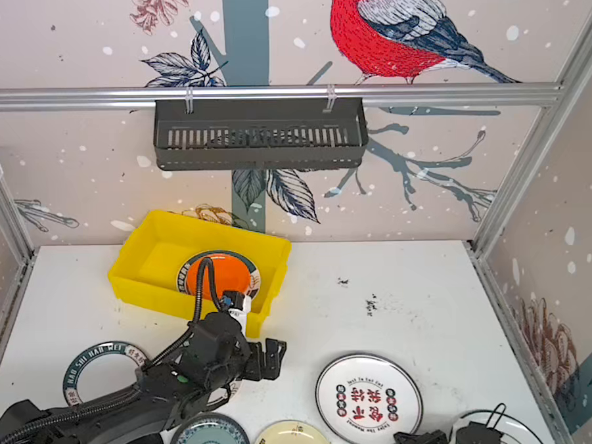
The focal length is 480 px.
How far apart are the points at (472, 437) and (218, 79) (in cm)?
79.5
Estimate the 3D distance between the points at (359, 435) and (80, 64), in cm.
88.4
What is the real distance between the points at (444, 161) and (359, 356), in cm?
52.1
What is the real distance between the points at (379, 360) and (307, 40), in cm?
64.2
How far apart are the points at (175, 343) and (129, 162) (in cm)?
57.7
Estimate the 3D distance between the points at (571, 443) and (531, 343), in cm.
22.9
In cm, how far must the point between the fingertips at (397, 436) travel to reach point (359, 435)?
6.8
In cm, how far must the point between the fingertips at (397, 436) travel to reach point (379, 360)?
15.6
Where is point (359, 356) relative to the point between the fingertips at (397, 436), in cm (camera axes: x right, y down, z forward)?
-3.9, -13.1, 10.8
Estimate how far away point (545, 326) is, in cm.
102.7
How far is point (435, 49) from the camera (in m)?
0.92
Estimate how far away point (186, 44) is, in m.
0.92
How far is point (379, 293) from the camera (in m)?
1.14
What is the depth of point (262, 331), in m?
1.07
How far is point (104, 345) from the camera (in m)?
1.04
